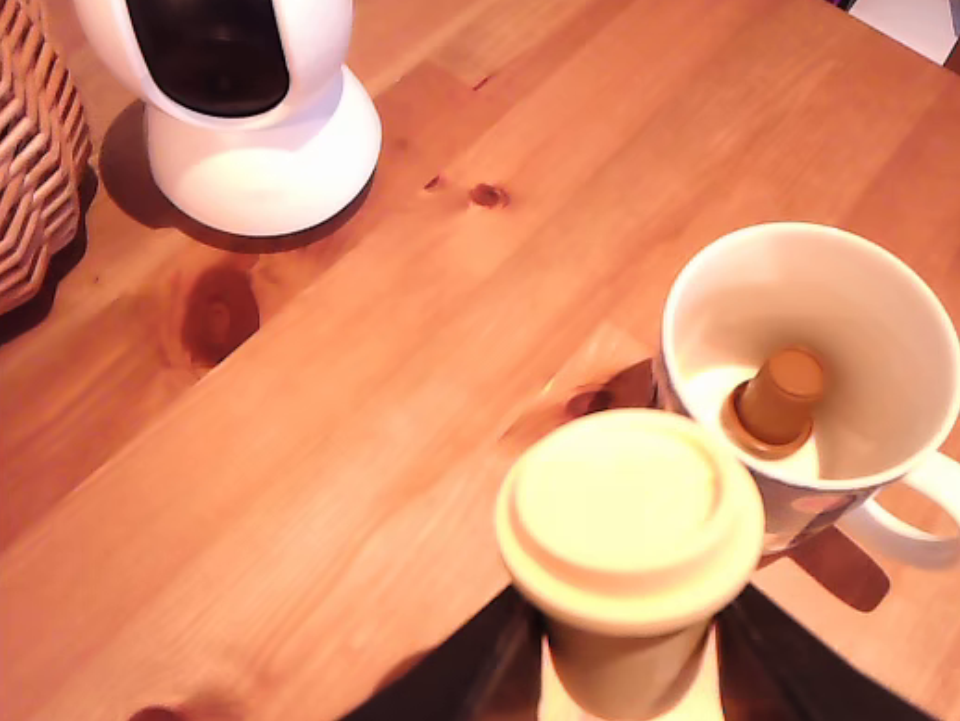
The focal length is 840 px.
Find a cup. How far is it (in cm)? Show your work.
Pixel: (629, 518)
Edges: (537, 606), (759, 499)
Apparent span = √((759 - 537)² + (606 - 499)²) = 246 px
Real span ≈ 3.0 cm
Depth = focal length × real span / apparent span = 840 × 3.0 / 246 = 10.2 cm
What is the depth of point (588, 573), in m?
0.10
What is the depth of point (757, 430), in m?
0.28
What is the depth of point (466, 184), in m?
0.34
